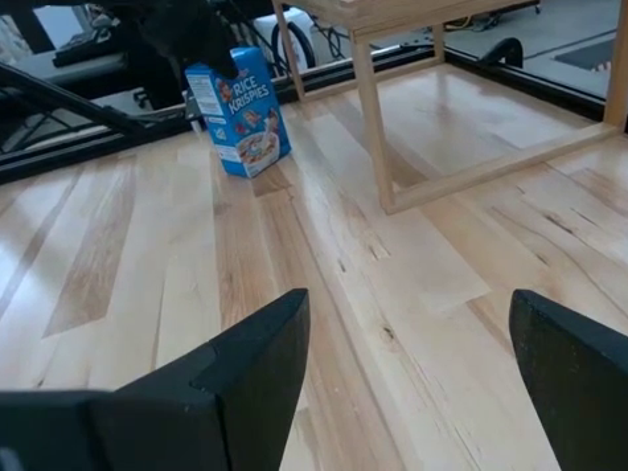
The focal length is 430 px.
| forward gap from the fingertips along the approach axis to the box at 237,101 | 15 inches |
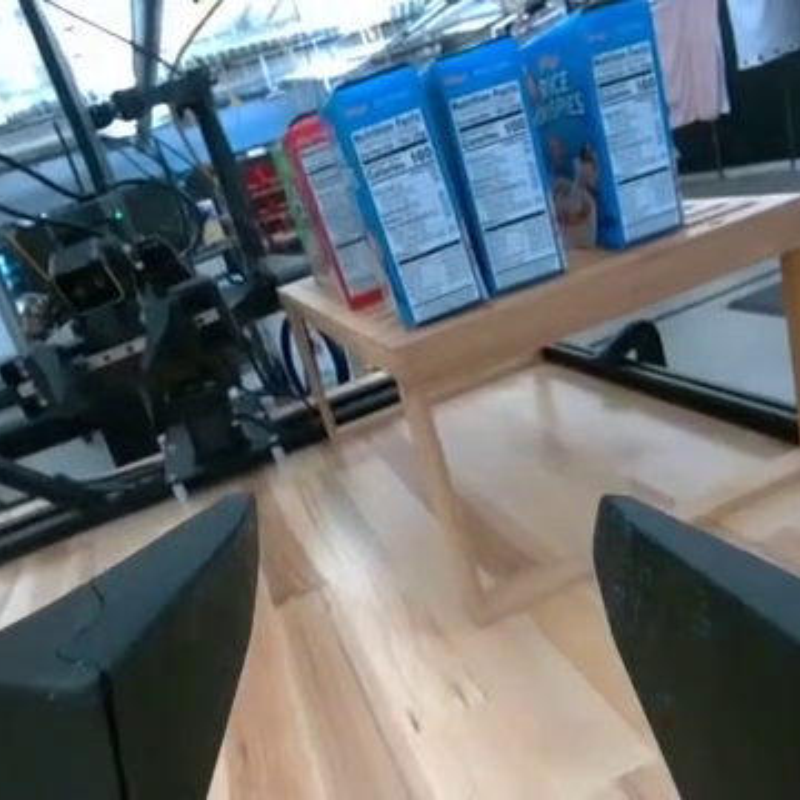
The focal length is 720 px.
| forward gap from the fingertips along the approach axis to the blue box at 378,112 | 11 inches |
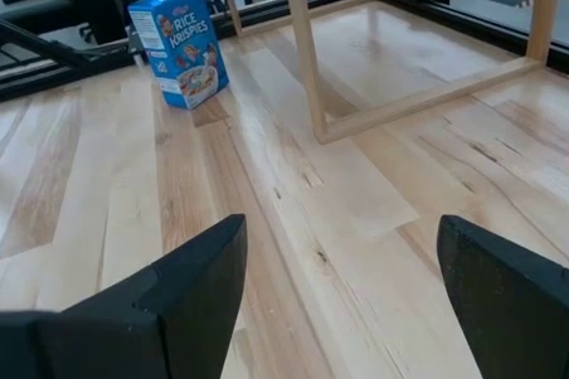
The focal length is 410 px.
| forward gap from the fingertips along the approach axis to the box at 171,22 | 15 inches |
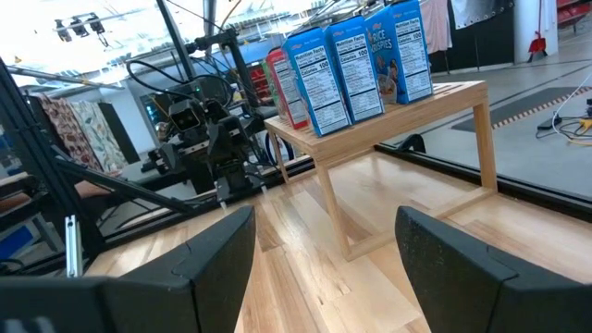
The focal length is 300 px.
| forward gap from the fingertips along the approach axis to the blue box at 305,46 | 11 inches |
